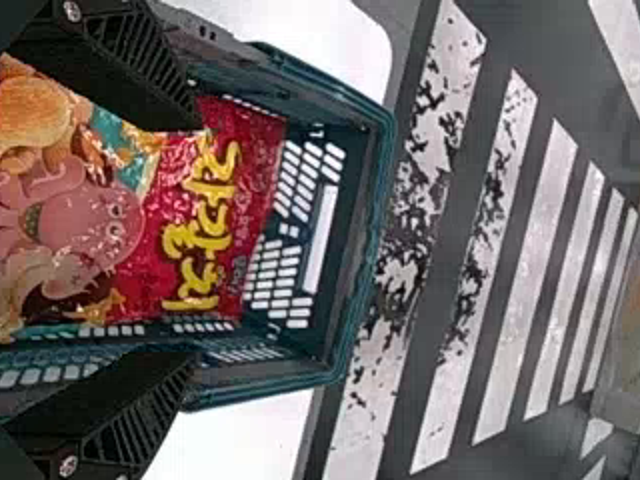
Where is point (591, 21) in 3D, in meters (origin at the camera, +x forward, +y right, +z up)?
(2.813, 1.864, 1.512)

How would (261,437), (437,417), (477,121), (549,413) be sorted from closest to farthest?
1. (261,437)
2. (477,121)
3. (437,417)
4. (549,413)

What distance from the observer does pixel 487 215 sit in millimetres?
2340

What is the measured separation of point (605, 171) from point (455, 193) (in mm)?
2523

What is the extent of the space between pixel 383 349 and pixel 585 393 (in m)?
4.235

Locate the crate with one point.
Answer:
[355,249]

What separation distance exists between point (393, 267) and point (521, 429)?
8.435ft

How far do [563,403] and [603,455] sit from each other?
11.677 feet

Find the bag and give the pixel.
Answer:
[201,215]

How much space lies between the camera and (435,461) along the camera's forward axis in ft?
8.186

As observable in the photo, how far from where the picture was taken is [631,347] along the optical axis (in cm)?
567.4

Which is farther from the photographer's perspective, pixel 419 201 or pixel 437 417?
pixel 437 417

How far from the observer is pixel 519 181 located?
253.2 centimetres

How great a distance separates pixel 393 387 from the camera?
80.17 inches

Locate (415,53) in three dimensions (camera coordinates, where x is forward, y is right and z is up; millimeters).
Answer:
(1672, 375, 737)

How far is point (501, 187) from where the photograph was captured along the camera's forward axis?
238.7 centimetres

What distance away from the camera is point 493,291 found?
2581 millimetres

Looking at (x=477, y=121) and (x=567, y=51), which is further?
(x=567, y=51)

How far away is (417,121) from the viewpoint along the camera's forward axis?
5.814 feet
